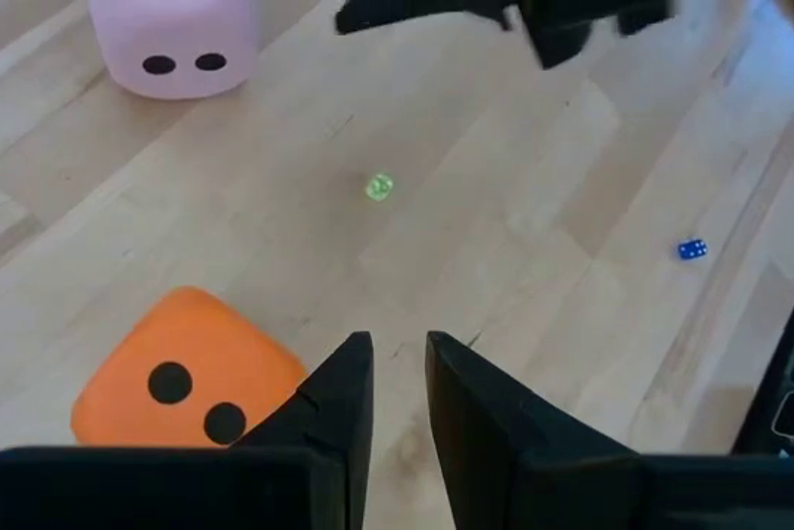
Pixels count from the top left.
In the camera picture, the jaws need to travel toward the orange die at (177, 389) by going down.
